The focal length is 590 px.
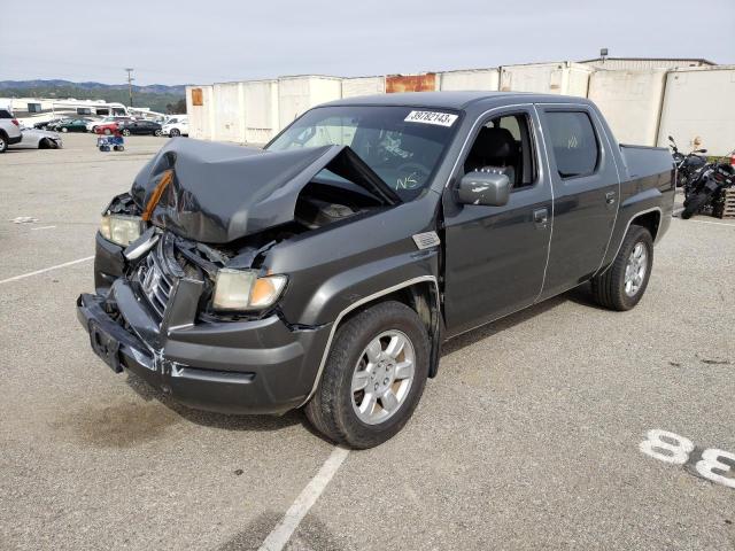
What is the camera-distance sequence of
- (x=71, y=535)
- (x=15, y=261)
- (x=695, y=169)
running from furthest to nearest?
(x=695, y=169), (x=15, y=261), (x=71, y=535)

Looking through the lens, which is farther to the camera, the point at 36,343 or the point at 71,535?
the point at 36,343

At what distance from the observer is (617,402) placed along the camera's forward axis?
3738mm

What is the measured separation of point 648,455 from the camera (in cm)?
316

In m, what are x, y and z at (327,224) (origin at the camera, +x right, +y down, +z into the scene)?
(-0.19, -0.25, 2.90)

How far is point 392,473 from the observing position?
116 inches

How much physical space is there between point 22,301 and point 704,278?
278 inches

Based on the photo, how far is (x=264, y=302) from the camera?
262cm

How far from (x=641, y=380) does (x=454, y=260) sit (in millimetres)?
1725

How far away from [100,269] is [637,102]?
2068cm

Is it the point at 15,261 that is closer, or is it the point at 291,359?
the point at 291,359

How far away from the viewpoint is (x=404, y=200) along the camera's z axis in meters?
3.24

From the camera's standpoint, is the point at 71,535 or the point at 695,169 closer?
the point at 71,535

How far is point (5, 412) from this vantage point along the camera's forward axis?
347 cm

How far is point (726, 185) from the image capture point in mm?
10570

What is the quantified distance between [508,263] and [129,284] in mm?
2271

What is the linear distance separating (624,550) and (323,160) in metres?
2.19

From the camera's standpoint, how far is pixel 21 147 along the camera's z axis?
92.8 ft

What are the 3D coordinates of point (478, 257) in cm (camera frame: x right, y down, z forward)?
(66, -11, 353)

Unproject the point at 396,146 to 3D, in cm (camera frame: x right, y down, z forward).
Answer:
(18, -81, 371)

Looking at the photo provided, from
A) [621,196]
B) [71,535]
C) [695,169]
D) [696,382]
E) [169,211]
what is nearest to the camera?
[71,535]

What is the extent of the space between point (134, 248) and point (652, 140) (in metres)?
20.8

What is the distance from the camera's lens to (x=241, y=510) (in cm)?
267
